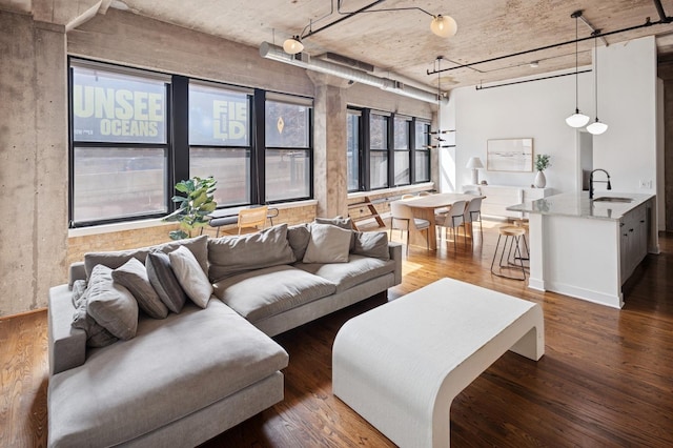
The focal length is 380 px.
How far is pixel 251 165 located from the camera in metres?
6.39

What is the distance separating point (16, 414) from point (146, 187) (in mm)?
3462

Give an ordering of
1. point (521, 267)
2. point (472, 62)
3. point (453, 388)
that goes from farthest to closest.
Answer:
point (472, 62) → point (521, 267) → point (453, 388)

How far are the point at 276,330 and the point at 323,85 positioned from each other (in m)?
5.31

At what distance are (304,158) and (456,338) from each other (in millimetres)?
5642

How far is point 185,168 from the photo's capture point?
5.50 metres

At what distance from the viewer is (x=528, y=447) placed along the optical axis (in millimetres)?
1942

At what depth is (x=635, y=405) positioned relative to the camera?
2.25 meters

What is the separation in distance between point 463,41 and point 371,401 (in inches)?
229

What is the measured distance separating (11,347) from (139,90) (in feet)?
11.0

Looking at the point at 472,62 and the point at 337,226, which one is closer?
the point at 337,226

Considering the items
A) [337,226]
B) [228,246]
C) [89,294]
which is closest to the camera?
[89,294]

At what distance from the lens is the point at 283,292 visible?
3010 mm

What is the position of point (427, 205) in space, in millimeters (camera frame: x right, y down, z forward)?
(1483, -300, 6176)

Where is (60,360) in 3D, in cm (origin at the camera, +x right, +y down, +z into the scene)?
(-142, 70, 195)

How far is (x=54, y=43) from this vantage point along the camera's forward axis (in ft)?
12.7

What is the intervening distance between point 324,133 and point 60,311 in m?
5.42

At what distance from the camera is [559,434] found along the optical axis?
203 centimetres

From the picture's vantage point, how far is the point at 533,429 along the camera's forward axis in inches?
81.5

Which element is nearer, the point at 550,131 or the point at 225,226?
the point at 225,226

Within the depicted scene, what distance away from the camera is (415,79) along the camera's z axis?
876 cm

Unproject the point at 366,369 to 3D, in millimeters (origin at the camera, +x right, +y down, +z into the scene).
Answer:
(167, 812, 2113)

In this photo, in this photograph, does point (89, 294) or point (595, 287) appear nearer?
point (89, 294)
